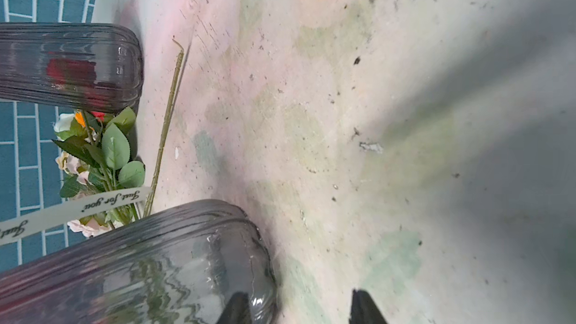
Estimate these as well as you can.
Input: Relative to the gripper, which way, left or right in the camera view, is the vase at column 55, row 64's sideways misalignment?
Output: left
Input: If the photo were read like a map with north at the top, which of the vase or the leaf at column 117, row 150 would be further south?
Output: the leaf
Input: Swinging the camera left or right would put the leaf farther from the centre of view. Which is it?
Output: right
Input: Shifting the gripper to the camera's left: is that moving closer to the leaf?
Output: yes
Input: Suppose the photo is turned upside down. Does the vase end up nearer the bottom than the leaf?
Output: yes
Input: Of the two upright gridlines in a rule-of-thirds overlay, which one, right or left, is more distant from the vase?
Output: right
